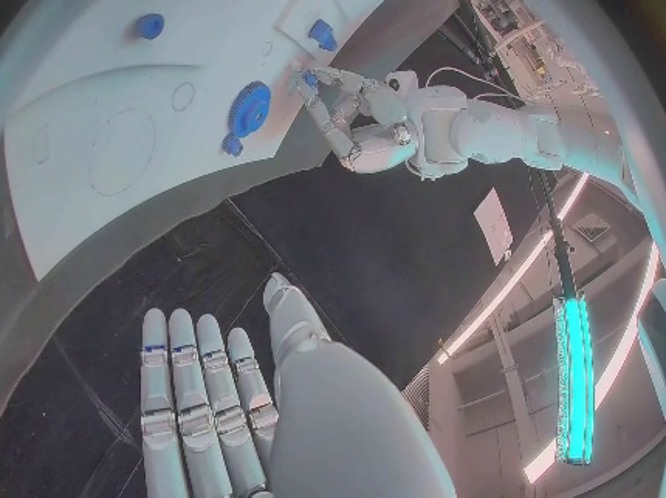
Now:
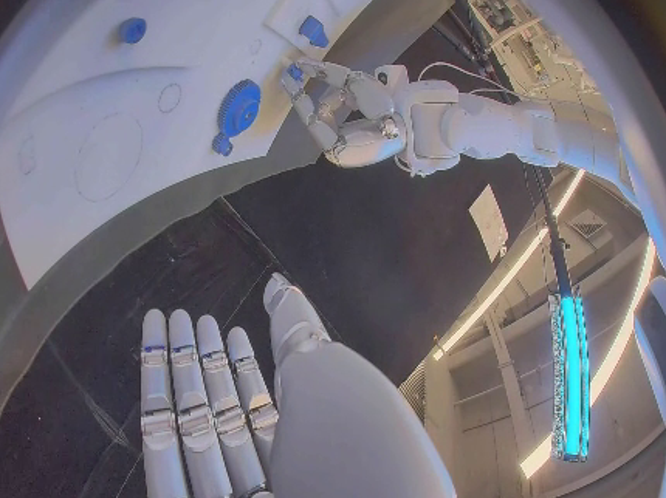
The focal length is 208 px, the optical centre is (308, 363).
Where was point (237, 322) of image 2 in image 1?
[239, 322]
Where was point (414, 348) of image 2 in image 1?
[418, 352]
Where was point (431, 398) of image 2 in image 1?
[435, 401]
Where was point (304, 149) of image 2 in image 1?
[311, 151]
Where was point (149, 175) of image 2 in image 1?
[160, 172]
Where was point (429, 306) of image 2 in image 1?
[434, 310]
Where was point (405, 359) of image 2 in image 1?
[409, 362]
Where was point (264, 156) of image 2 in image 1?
[271, 158]
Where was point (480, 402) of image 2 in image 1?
[484, 407]
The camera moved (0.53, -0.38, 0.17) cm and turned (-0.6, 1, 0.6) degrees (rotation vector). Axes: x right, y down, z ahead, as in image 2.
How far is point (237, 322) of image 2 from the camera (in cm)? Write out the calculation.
Same point in image 1: (239, 322)
Lens distortion: small
Corrected for the turn = (239, 322) rotated by (0.6, -1, -0.6) degrees = (234, 320)
Disparity in x = 234 - 237 = -3 px, too small to triangulate
Estimated depth ≈ 77.4 cm
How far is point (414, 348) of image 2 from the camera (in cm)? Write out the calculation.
Same point in image 1: (418, 352)
Lens distortion: too large to triangulate
Estimated depth ≈ 105.7 cm
